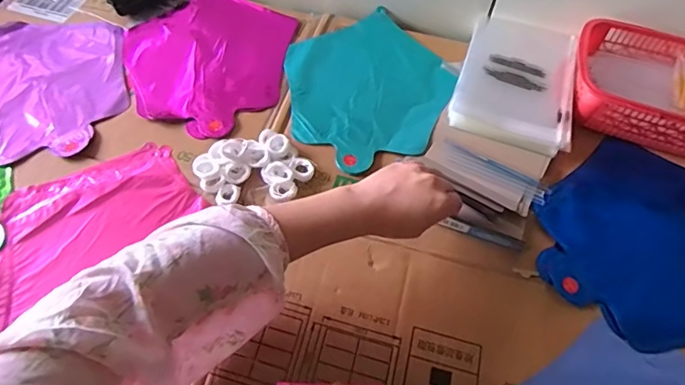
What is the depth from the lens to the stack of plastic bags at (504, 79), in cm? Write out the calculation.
Edge pixels: (459, 70), (572, 105)
Actual size across the view ≈ 15.1 cm
Size in pixels = √((572 − 459)² + (105 − 70)²) = 118 px
Focal length ≈ 480 px
Distance = focal length × actual size / size in pixels = 480 × 15.1 / 118 = 61.4 cm
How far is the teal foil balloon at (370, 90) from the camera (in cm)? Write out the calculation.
Edge pixels: (295, 139), (453, 73)
Actual size across the view ≈ 22.4 cm
Size in pixels = √((453 − 295)² + (139 − 73)²) = 171 px
Distance = focal length × actual size / size in pixels = 480 × 22.4 / 171 = 62.9 cm
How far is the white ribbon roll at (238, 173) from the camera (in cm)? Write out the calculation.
Edge pixels: (222, 173), (250, 173)
Actual size across the view ≈ 3.2 cm
Size in pixels = 250 − 222 = 28 px
Distance = focal length × actual size / size in pixels = 480 × 3.2 / 28 = 54.9 cm
